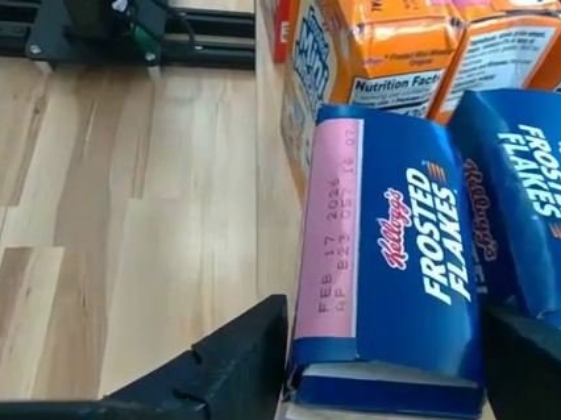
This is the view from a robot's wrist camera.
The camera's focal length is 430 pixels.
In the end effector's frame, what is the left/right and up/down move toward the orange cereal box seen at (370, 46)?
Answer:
0.2 cm left, 6.5 cm up
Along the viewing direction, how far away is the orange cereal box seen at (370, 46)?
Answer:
13.4 cm
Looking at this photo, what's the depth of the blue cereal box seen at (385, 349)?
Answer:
7.8 cm
